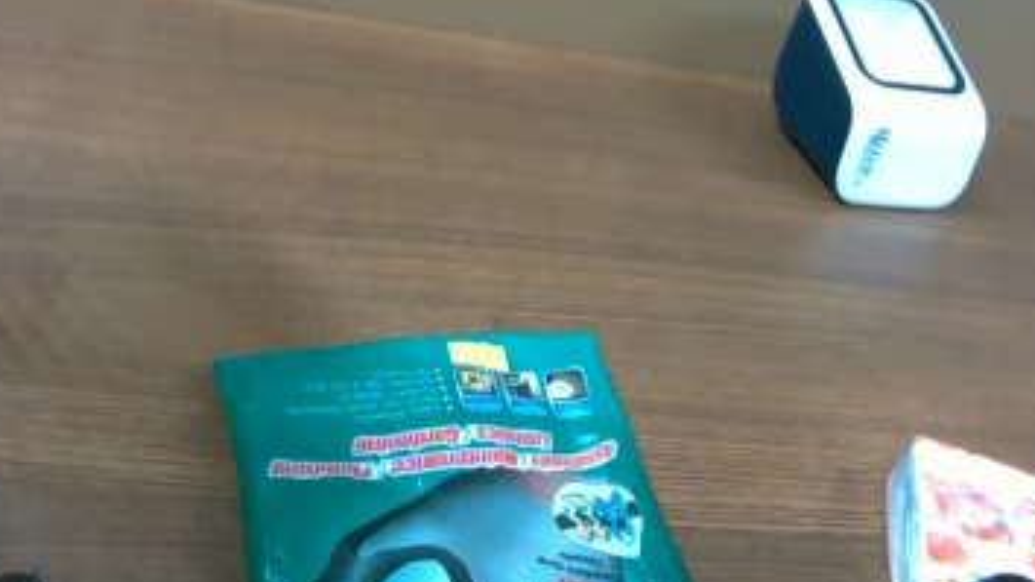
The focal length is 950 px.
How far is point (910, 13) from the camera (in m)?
0.559
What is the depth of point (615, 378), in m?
0.375
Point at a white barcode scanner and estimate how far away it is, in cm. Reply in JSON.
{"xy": [878, 97], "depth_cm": 50.6}
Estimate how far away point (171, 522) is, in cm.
28.2
